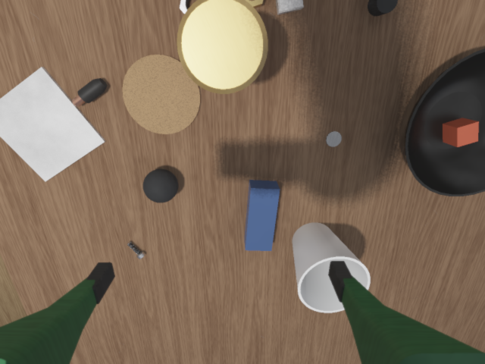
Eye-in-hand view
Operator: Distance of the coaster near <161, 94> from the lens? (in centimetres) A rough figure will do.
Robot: about 32cm
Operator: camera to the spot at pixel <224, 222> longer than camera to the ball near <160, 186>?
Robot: yes
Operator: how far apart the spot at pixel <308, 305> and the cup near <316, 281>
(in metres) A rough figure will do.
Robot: about 0.05m
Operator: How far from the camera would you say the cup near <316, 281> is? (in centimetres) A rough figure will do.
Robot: about 38cm
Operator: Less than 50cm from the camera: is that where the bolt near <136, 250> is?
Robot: yes
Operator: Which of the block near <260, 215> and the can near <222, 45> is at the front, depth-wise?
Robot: the can
